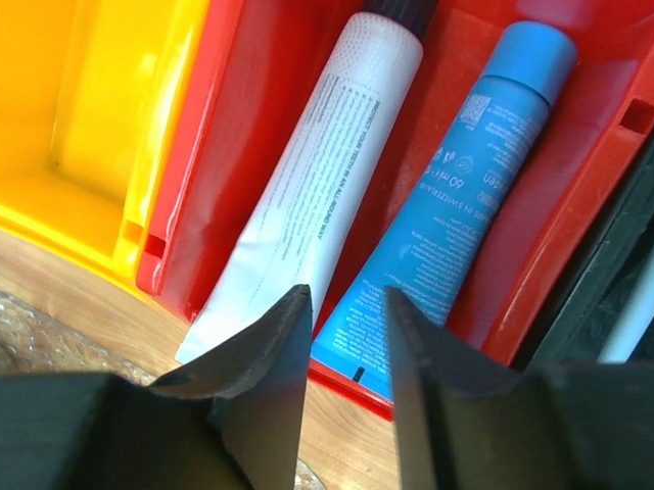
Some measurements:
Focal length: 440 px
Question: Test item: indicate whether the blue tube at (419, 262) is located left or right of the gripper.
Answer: Right.

